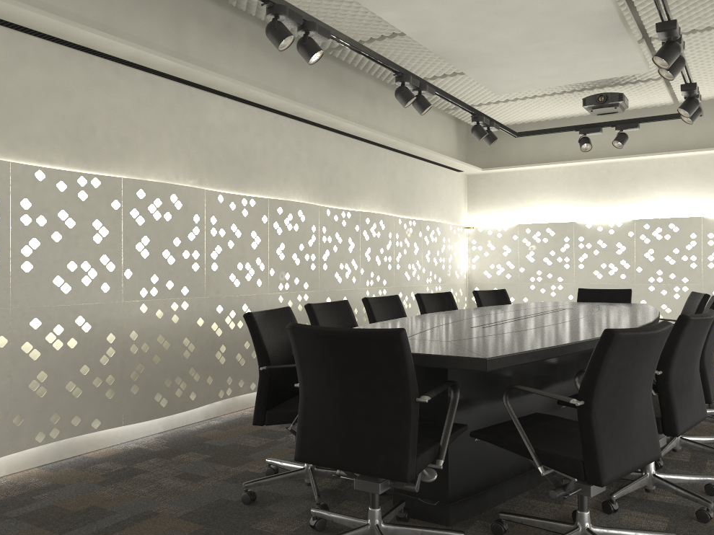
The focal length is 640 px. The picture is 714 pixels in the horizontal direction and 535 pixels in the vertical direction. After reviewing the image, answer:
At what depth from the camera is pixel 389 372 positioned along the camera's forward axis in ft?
6.11

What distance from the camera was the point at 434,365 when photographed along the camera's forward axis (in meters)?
2.00

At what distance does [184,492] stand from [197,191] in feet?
5.94

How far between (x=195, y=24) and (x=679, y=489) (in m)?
3.50

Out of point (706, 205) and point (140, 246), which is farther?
point (706, 205)

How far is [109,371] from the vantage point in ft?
10.7

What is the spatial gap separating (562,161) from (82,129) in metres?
5.02

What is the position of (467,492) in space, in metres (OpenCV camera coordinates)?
(0.41, 0.83, 2.37)

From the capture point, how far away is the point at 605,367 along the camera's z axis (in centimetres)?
180

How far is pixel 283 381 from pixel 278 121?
7.93 feet

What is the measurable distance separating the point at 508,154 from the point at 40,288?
5561 millimetres

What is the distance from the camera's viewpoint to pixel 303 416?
6.73 ft

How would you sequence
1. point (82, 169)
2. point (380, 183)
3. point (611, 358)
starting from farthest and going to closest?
point (380, 183)
point (82, 169)
point (611, 358)

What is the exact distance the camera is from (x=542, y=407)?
9.11 feet

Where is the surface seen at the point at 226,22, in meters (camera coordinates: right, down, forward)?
(-0.84, -1.57, 4.10)

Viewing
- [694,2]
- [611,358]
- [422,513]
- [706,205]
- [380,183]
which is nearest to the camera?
[611,358]

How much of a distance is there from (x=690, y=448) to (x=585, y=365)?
1.97ft

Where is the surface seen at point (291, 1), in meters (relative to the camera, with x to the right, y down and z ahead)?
(-0.38, -1.56, 3.74)

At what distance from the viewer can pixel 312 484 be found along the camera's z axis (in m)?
2.50

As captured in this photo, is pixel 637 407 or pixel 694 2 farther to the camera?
pixel 694 2

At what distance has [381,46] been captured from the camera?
452cm

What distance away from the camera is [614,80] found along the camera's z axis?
17.5 feet

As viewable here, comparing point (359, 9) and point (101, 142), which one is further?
point (359, 9)
